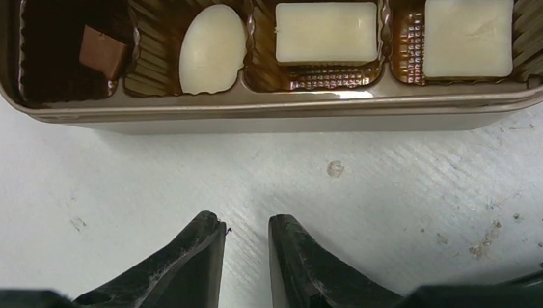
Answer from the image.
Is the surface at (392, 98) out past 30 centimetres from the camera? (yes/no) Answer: no
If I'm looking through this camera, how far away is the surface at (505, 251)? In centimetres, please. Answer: ~15.6 centimetres
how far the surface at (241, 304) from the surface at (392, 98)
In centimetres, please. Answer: ~11.3 centimetres
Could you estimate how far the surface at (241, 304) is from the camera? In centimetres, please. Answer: ~17.9 centimetres
